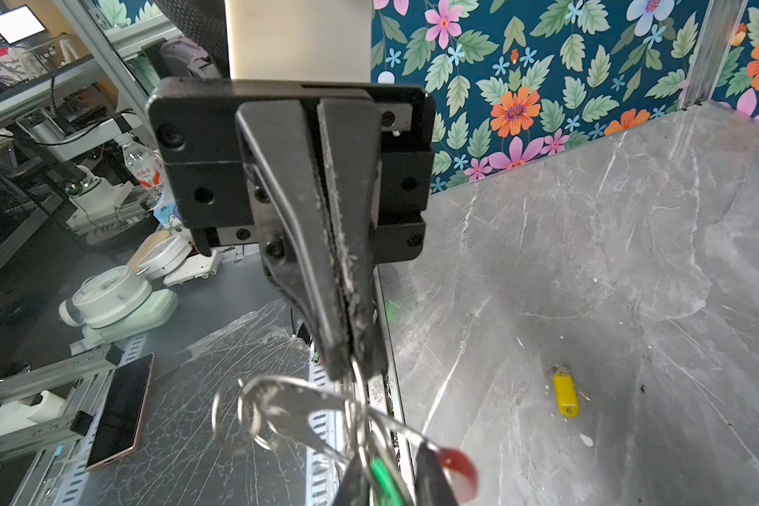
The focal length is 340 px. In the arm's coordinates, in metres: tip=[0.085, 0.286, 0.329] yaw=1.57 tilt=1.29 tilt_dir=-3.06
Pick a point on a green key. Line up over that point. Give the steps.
Green key: pixel (390, 499)
Going straight down, the gripper lands at: (388, 466)
Gap right in the picture ≈ 0.004 m
Gap up in the picture ≈ -0.011 m
Picture right, in the arm's axes = (cos(yaw), sin(yaw)) = (cos(1.57), sin(1.57)) = (0.001, 1.000)
Picture up, in the arm's axes = (-sin(yaw), cos(yaw)) = (-1.000, 0.001)
Move = gap right * picture right + gap up * picture up = 0.004 * (0.001, 1.000) + (-0.011) * (-1.000, 0.001) = (0.011, 0.004) m
New position = tip + move = (0.085, 0.286) + (0.011, 0.004) = (0.096, 0.290) m
Distance to move = sqrt(0.011^2 + 0.004^2) = 0.012 m
Lined up before the move (within 0.02 m)? 0.012 < 0.02, so yes
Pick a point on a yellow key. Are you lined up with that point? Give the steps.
Yellow key: pixel (565, 394)
Going straight down, the gripper lands at: (388, 466)
Gap right in the picture ≈ 0.127 m
Gap up in the picture ≈ 0.156 m
Picture right, in the arm's axes = (cos(yaw), sin(yaw)) = (cos(1.57), sin(1.57)) = (0.001, 1.000)
Picture up, in the arm's axes = (-sin(yaw), cos(yaw)) = (-1.000, 0.001)
Move = gap right * picture right + gap up * picture up = 0.127 * (0.001, 1.000) + 0.156 * (-1.000, 0.001) = (-0.156, 0.127) m
New position = tip + move = (0.085, 0.286) + (-0.156, 0.127) = (-0.071, 0.413) m
Distance to move = sqrt((-0.156)^2 + 0.127^2) = 0.201 m
Lined up (within 0.02 m)? 0.201 >= 0.02, so no
